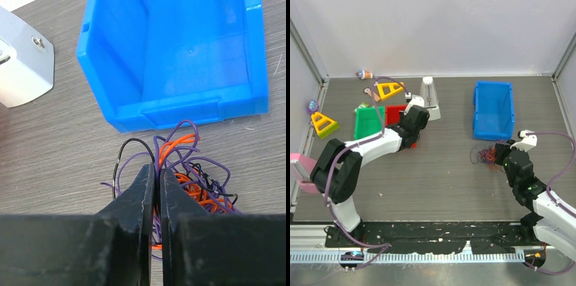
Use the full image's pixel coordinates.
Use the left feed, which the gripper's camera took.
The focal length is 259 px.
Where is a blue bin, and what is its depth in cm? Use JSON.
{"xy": [176, 59], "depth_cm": 32.2}
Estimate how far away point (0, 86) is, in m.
0.369
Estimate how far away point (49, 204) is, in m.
0.311
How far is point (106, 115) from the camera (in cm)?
25.2
